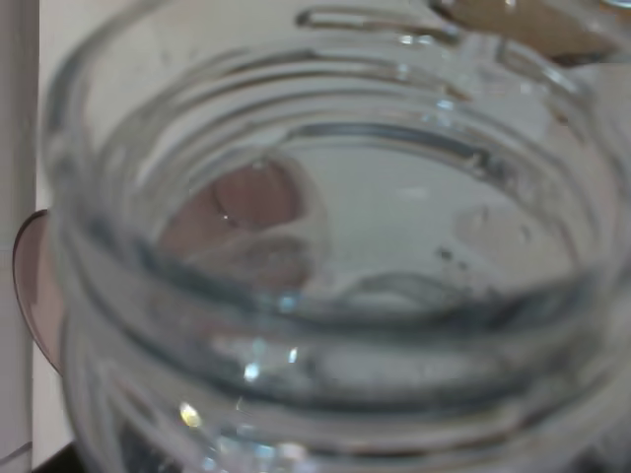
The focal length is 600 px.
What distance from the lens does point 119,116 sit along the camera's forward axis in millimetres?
250

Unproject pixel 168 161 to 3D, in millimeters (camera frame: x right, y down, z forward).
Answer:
(-61, -30, 251)

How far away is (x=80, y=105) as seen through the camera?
252 millimetres

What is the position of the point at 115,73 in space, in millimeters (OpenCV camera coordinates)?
(-81, -65, 247)

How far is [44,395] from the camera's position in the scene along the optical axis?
1.116 ft

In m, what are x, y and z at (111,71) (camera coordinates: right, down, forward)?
(-0.083, -0.066, 0.247)

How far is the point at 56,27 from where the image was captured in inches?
9.97

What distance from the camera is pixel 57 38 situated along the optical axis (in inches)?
10.02

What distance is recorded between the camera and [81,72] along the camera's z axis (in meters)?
0.249

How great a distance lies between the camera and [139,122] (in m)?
0.251

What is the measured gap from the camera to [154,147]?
0.823 ft

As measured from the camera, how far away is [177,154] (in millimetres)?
252
